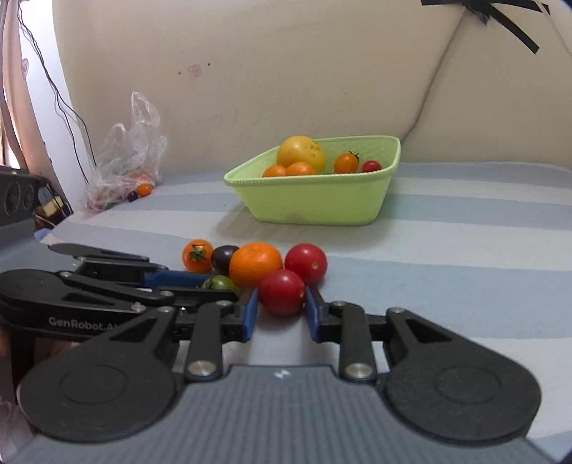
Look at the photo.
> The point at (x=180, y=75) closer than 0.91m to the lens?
Yes.
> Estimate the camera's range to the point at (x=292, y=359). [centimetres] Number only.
13.6
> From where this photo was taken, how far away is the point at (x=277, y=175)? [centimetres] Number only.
30.0
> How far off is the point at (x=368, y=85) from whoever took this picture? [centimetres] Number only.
34.1
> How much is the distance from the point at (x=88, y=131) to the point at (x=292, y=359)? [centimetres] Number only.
91.1
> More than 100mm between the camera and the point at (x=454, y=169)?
Yes.
